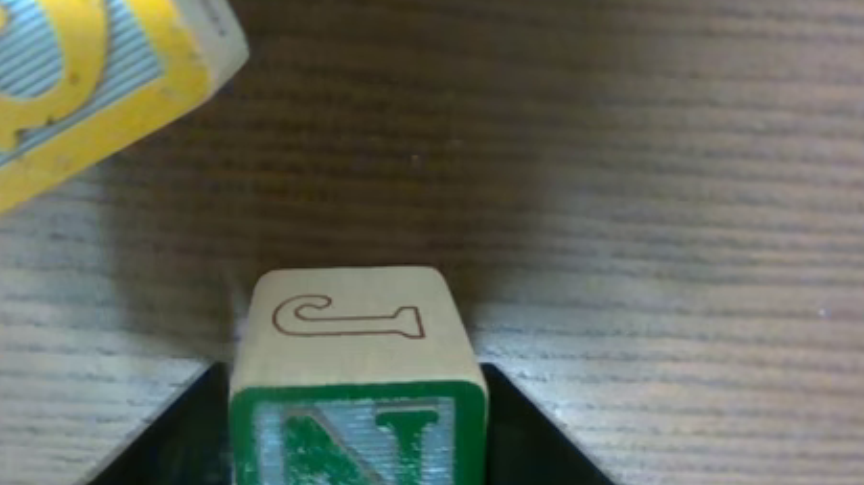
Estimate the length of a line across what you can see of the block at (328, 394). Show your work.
Physical size ≈ 2.9 cm
Opposite edges: (232, 394), (485, 394)
Size in the image = 485 - 232 = 253 px
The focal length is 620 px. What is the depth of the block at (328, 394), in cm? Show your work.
Depth = focal length * physical size / size in the image = 620 * 2.9 / 253 = 7.1 cm
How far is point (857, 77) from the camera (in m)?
0.092
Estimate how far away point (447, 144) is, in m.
0.093
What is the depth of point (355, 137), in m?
0.092
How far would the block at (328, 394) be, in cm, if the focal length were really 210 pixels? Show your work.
Depth = focal length * physical size / size in the image = 210 * 2.9 / 253 = 2.4 cm
